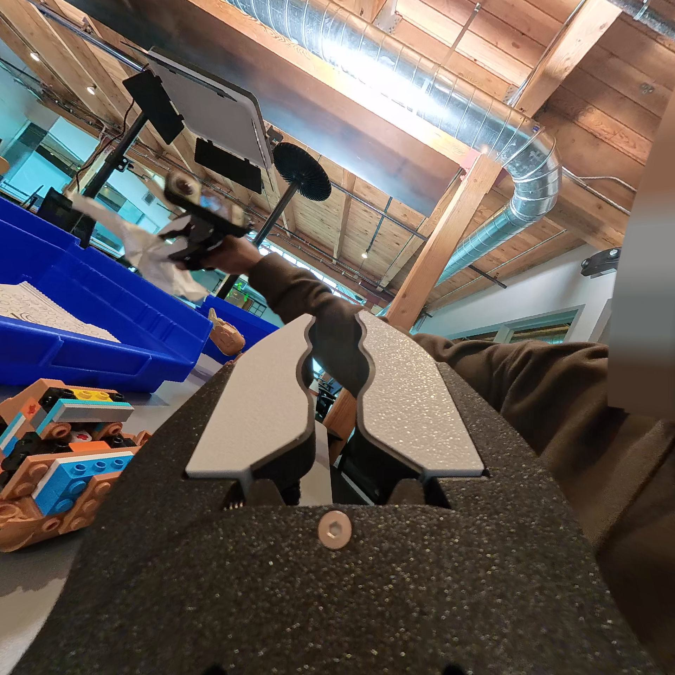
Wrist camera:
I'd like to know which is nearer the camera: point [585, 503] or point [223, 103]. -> Point [585, 503].
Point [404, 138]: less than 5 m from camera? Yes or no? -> Yes.
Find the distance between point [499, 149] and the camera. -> About 1.70 m.
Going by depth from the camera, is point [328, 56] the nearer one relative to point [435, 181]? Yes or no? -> Yes.
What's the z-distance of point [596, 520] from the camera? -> About 0.22 m.
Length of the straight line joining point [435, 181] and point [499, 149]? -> About 0.57 m.
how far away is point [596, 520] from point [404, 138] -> About 2.66 m.
